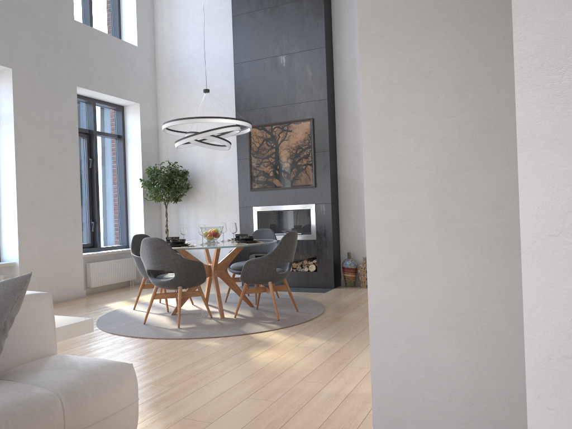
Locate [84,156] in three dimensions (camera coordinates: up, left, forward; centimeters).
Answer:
(90, 315, 772)

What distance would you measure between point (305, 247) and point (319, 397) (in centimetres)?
432

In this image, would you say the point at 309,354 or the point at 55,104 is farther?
the point at 55,104

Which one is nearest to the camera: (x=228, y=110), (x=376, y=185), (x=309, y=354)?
(x=376, y=185)

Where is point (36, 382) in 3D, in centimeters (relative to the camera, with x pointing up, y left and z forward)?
(-68, 101, 201)

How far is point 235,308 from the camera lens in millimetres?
5685

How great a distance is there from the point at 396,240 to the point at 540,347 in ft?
4.51

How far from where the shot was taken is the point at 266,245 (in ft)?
21.0

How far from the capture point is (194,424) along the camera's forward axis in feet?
8.38

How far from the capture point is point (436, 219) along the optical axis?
2.05 meters

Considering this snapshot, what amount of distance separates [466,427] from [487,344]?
354mm

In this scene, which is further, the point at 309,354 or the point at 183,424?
the point at 309,354

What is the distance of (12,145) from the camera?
6.15 metres

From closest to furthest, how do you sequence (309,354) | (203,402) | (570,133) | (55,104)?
(570,133), (203,402), (309,354), (55,104)

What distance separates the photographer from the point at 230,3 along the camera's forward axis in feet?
26.2

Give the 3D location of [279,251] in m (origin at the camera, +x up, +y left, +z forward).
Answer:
(-0.37, 0.06, 4.97)

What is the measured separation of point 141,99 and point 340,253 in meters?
4.19

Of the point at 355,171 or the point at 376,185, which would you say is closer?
the point at 376,185

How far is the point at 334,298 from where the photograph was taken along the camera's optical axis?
617cm

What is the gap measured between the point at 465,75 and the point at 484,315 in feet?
3.16

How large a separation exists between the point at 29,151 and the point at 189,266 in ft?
10.0

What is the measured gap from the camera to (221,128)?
5.29m

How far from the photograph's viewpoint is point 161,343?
4.25 m
